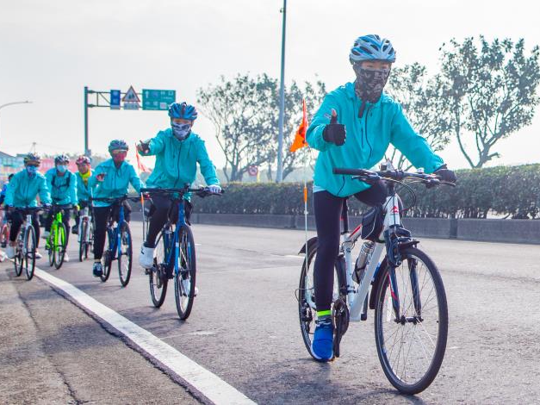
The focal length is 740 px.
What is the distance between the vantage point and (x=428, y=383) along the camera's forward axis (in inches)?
145

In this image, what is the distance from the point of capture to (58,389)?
420cm

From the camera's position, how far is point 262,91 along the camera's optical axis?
55.2 metres

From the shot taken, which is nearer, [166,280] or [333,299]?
[333,299]

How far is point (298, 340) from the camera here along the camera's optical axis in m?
5.41

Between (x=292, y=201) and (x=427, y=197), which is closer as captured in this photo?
(x=427, y=197)

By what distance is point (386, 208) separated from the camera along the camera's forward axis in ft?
13.1

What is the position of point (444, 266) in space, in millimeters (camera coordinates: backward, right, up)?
(-10313, 2441, -896)

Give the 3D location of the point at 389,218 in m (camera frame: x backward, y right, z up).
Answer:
(-3.95, 0.64, -0.09)

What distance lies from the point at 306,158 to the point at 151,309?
160 ft

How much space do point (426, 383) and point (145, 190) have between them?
409 centimetres

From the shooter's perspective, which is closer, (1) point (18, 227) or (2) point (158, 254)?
(2) point (158, 254)

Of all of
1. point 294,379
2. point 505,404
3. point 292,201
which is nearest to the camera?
point 505,404

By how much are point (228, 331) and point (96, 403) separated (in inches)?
81.4

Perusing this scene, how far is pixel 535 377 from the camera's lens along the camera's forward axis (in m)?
4.06

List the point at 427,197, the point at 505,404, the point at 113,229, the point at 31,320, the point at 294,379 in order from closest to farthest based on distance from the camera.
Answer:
1. the point at 505,404
2. the point at 294,379
3. the point at 31,320
4. the point at 113,229
5. the point at 427,197

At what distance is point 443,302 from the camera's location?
3.58 meters

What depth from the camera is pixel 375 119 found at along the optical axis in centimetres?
437

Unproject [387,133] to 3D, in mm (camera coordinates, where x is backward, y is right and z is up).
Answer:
(-4426, 702, 415)

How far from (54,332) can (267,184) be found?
24.1 metres

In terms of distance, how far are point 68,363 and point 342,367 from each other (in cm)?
180

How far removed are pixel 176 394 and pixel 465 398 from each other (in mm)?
1511

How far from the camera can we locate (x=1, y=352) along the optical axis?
17.2 ft
